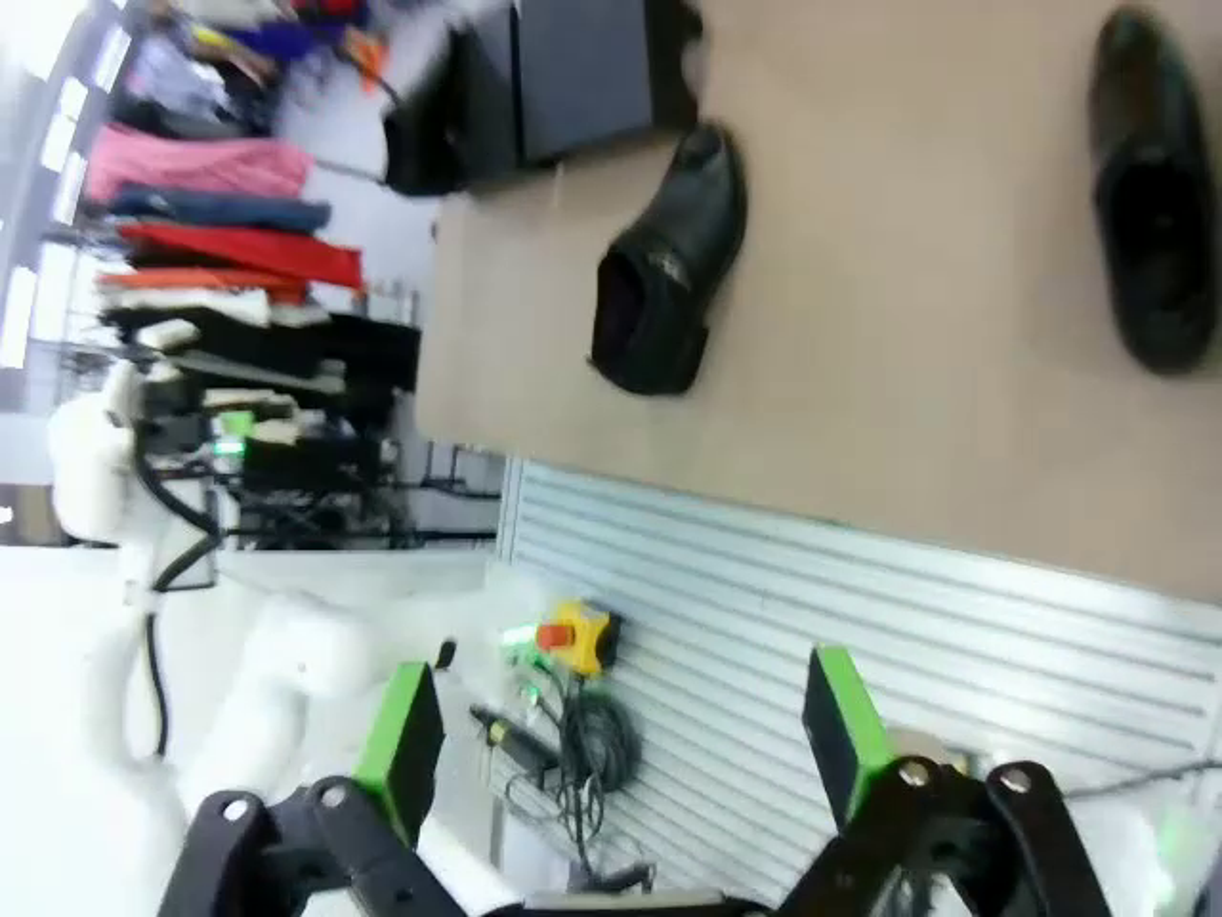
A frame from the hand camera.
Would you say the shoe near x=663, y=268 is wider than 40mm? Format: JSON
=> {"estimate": true}
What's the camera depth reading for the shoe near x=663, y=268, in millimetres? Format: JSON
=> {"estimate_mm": 569}
